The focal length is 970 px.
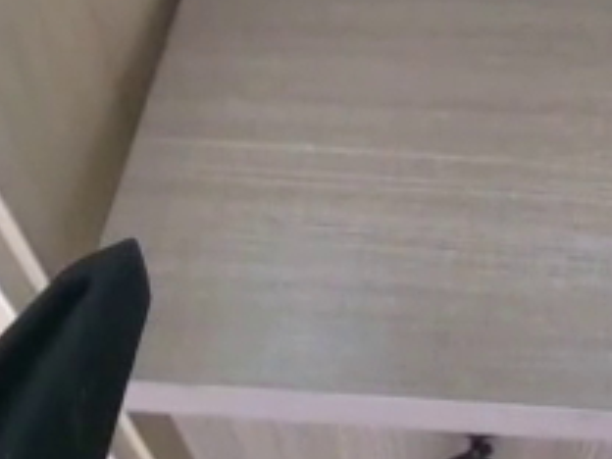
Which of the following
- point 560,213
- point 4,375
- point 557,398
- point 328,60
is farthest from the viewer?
point 328,60

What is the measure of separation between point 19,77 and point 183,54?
0.11m

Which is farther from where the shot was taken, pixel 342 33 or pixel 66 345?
pixel 342 33

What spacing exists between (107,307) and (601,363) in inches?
11.44

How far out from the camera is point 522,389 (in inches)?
14.41

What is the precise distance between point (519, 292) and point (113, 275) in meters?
0.29

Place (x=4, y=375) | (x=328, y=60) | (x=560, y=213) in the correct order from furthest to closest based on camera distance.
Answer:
(x=328, y=60) → (x=560, y=213) → (x=4, y=375)

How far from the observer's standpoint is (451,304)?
15.50 inches

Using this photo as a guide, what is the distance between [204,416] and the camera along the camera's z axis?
1.440 ft

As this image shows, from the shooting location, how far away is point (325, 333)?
0.39 metres

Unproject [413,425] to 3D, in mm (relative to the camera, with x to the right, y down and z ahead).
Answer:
(42, 78, 381)

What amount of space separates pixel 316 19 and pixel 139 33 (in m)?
0.09

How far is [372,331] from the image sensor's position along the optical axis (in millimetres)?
391

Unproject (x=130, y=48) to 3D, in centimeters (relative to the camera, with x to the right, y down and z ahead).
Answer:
(-8.5, -8.7, 50.6)

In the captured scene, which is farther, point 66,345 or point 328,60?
point 328,60

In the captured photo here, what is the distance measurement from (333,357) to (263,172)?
0.334 feet

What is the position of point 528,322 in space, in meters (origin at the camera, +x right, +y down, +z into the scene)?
(0.088, 0.038, 0.385)

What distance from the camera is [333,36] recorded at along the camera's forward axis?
19.59 inches

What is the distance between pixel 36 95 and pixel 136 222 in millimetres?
65

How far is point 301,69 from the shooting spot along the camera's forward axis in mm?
485

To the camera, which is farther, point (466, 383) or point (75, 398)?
point (466, 383)

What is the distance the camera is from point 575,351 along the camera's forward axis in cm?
37.4

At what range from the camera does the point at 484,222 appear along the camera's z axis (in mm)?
418
